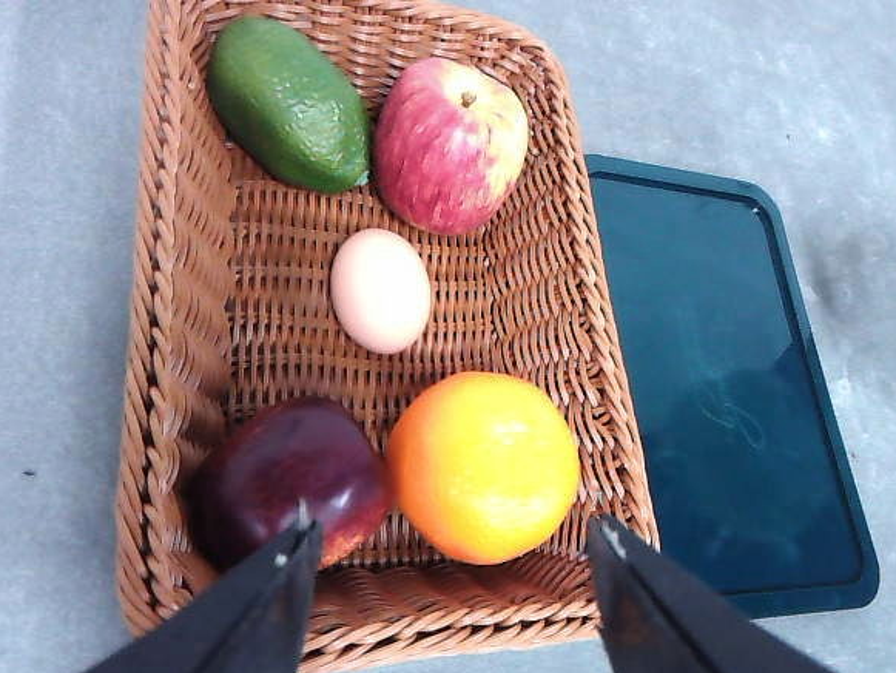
How wide is the green fruit, for grasping purposes? Measure in inches. No need to be exact. Digits only. 2
I'm curious how wide the red-and-yellow apple seen at x=449, y=147 is. Measure in inches. No need to be exact. Digits only. 3
Now determine: the green fruit or the dark red apple seen at x=303, y=448, which is farther from the camera? green fruit
Need depth of the red-and-yellow apple seen at x=449, y=147 from the camera. Measure in inches. No need to be exact. Digits only. 12
